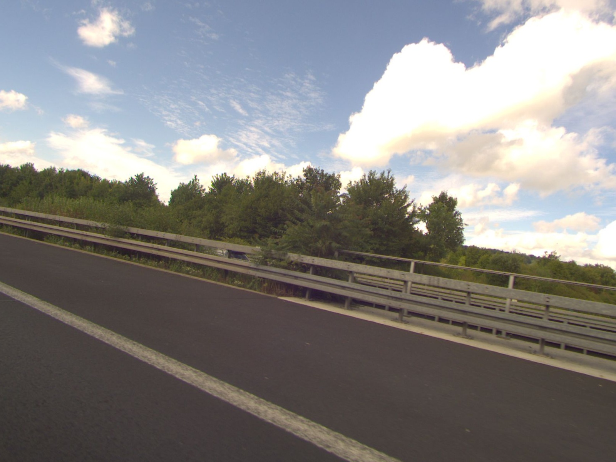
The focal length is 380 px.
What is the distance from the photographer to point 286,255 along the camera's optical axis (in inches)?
389

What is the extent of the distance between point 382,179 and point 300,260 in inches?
918

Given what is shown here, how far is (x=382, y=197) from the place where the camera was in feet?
102

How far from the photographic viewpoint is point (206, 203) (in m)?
42.9

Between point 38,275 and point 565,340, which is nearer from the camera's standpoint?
point 565,340

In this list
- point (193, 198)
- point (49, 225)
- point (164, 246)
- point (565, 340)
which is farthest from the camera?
point (193, 198)

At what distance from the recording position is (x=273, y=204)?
1485 inches

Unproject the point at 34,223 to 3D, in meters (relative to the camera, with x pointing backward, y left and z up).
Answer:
(-16.22, 11.52, 0.28)

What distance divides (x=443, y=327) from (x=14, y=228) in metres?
20.3

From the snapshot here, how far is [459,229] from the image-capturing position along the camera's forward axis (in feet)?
128

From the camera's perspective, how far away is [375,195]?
30.2m

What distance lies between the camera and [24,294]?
6287 mm

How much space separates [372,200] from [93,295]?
2601 centimetres

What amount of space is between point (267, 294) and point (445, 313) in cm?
432

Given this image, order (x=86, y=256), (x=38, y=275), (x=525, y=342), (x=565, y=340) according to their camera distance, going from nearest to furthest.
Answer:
(x=565, y=340) < (x=525, y=342) < (x=38, y=275) < (x=86, y=256)

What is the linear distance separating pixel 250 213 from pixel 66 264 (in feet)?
92.7

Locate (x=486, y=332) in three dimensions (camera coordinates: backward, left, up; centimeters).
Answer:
(-883, -420, -231)

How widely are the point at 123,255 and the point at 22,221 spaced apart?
18.9 feet

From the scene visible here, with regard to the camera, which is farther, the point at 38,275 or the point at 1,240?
the point at 1,240

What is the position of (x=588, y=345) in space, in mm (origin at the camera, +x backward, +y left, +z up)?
(-5985, -4511, -1765)

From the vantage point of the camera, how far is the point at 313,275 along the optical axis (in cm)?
957

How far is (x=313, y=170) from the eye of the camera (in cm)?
3909

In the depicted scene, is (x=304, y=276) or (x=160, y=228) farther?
(x=160, y=228)
